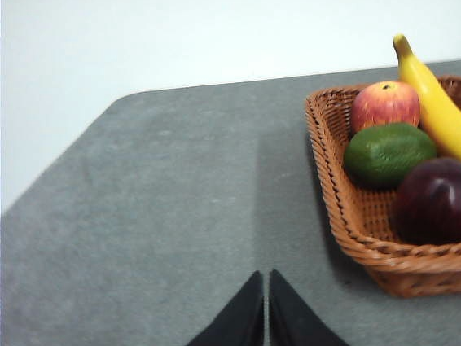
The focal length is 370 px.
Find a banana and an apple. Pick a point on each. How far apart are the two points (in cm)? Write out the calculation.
Banana: at (452, 119), depth ≈ 35.7 cm
Apple: at (384, 105), depth ≈ 35.8 cm
Gap in the image plane ≈ 6.6 cm
Depth gap = 35.8 − 35.7 = 0.1 cm
Distance = √(gap in the image plane² + depth gap²) = √(6.6² + 0.1²) = 6.6 cm
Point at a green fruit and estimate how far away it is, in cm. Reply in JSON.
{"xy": [388, 154], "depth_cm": 31.4}
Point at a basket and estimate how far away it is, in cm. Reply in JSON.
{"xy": [423, 269], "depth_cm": 19.8}
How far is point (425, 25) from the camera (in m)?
0.666
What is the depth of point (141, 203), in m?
0.380
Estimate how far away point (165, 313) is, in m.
0.260
